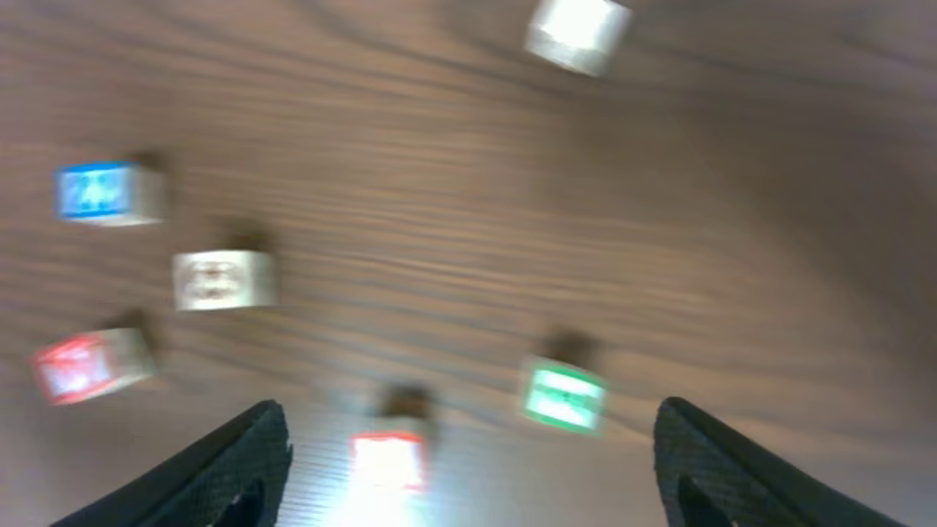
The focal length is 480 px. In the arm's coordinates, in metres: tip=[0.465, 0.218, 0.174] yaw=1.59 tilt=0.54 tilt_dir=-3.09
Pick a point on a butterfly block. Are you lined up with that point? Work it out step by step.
Butterfly block: at (95, 363)
Going straight down, the gripper lands at: (472, 356)
Gap right in the image ~ -0.198 m
Gap up in the image ~ -0.003 m
Image right, in the arm's axes = (cos(yaw), sin(yaw)) = (cos(1.59), sin(1.59)) = (-0.019, 1.000)
Image up, in the arm's axes = (-sin(yaw), cos(yaw)) = (-1.000, -0.019)
Move = gap right * image right + gap up * image up = -0.198 * (-0.019, 1.000) + (-0.003) * (-1.000, -0.019) = (0.007, -0.198) m
New position = tip + move = (0.465, 0.218) + (0.007, -0.198) = (0.472, 0.020) m
Length of the move = sqrt(0.007**2 + (-0.198)**2) = 0.198 m
Lined up (within 0.02 m)? 0.198 >= 0.02, so no
